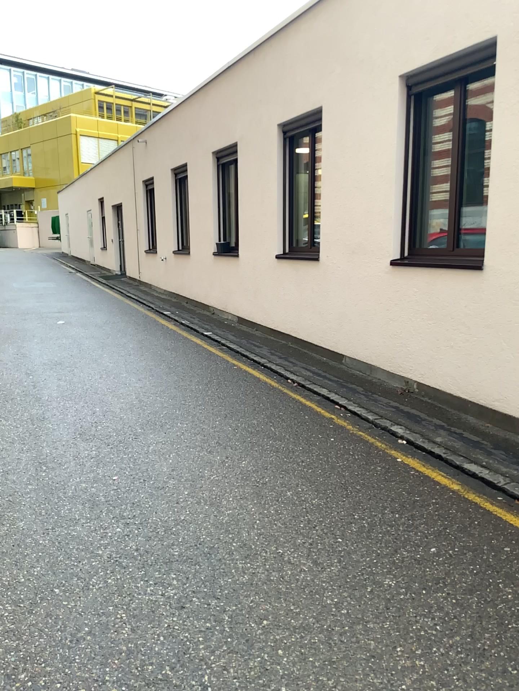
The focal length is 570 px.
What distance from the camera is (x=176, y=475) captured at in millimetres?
3643

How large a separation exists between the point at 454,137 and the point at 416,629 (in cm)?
382

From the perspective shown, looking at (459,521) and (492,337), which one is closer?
(459,521)

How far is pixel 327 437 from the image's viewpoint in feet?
14.7

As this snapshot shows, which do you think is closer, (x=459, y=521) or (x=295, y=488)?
(x=459, y=521)

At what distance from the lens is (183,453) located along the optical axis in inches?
158

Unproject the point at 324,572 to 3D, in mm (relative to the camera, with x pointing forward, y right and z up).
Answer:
(2648, 304, -1082)

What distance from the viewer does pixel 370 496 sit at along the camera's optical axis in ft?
11.3

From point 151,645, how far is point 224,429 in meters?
2.43

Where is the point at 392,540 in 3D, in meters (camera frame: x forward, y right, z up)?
(2.96, 0.69, -1.04)

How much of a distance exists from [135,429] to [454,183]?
3237 mm

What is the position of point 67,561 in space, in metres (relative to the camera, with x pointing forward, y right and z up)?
(2.66, -0.88, -1.04)

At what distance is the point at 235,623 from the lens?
2.28m

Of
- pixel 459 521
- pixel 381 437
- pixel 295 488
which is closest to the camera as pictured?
pixel 459 521

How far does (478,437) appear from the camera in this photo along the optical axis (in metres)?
4.40

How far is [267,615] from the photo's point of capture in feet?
7.65

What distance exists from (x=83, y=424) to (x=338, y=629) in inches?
111

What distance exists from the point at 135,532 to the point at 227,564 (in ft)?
1.81

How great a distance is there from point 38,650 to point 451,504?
2331 millimetres

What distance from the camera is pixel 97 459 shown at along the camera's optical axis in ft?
12.6

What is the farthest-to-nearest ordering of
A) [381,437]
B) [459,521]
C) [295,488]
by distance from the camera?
[381,437]
[295,488]
[459,521]

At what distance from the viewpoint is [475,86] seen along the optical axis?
14.8ft
